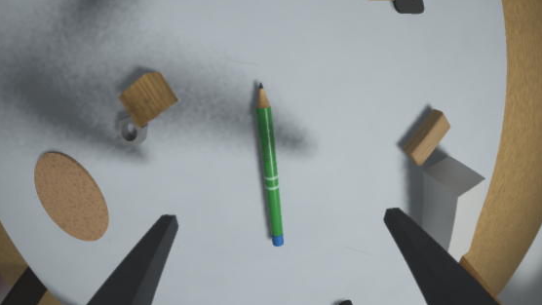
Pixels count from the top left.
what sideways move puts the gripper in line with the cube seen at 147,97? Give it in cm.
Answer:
My estimate is 7.5 centimeters to the left.
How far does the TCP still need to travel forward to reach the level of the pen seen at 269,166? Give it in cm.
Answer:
It's 4.6 centimeters.
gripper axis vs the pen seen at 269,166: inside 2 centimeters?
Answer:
Yes.
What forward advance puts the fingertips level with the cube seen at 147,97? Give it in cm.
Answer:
Looks like 3.2 centimeters.
